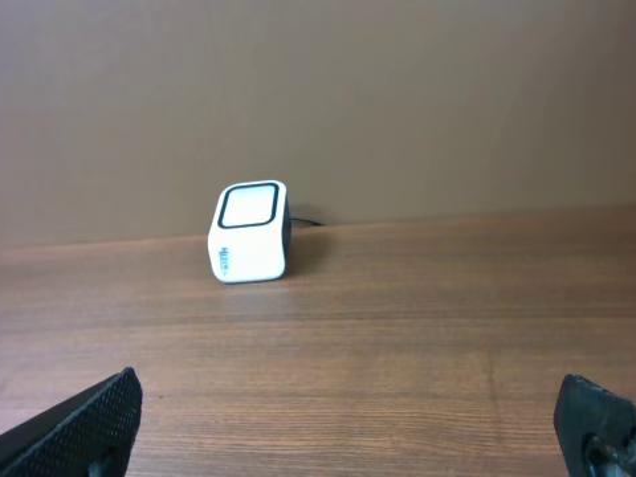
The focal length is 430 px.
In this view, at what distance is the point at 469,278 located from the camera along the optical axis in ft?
1.50

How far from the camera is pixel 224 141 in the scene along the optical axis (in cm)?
61.6

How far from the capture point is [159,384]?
388mm

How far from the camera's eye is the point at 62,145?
0.66 metres

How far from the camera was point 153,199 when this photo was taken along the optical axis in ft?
2.22

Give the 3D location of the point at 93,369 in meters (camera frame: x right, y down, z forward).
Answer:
(-0.213, 0.124, 0.424)

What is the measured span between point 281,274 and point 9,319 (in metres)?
0.33

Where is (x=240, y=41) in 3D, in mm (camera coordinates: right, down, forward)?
(-98, -251, 553)

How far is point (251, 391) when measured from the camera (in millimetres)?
362

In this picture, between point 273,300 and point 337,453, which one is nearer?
point 337,453

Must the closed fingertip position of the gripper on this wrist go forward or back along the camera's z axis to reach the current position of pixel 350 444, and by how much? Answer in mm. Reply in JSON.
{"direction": "forward", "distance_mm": 204}

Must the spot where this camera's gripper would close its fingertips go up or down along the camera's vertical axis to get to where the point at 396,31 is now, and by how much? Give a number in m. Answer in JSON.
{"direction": "up", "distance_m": 0.287}

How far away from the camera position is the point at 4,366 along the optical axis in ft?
1.48

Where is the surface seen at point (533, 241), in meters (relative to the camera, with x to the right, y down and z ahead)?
(0.264, 0.004, 0.508)

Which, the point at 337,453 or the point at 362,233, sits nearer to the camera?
the point at 337,453

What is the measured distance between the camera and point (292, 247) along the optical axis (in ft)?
1.96

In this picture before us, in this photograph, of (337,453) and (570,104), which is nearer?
(337,453)

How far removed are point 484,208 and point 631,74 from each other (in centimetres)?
23.7

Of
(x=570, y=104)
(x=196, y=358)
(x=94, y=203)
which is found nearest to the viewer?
(x=196, y=358)

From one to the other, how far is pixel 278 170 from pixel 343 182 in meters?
0.09

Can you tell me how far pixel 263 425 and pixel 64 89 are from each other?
1.813ft

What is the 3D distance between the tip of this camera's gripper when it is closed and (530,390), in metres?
0.28

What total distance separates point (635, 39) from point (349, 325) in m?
0.47

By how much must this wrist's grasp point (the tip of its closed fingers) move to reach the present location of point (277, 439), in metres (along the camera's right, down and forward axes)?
(-0.035, 0.111, 0.218)

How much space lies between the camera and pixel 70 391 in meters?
0.40

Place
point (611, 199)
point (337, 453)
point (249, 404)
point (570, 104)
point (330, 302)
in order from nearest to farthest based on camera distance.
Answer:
1. point (337, 453)
2. point (249, 404)
3. point (330, 302)
4. point (570, 104)
5. point (611, 199)

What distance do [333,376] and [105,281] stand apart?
37.6cm
